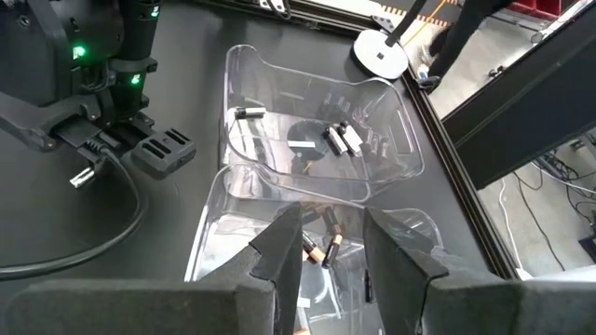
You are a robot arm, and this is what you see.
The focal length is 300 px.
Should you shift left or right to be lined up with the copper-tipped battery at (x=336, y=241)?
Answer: My answer: right.
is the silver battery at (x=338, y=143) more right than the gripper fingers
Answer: Yep
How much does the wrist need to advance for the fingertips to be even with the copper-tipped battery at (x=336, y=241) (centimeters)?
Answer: That'd be 22.7 cm.
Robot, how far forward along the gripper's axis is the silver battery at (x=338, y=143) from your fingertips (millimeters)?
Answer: Still 361 mm.
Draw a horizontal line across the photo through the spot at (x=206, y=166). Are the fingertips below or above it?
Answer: In the photo, the fingertips are below the spot at (x=206, y=166).
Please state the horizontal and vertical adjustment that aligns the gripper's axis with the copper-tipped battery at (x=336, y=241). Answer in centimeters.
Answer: Move 3.1 cm to the right and 16.3 cm down.
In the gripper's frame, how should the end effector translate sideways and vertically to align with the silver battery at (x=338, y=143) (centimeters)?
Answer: In the gripper frame, pointing the fingers straight at the silver battery at (x=338, y=143) calls for a shift of 4.4 cm to the right and 7.2 cm down.
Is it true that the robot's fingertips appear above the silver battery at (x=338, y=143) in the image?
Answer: Nope.
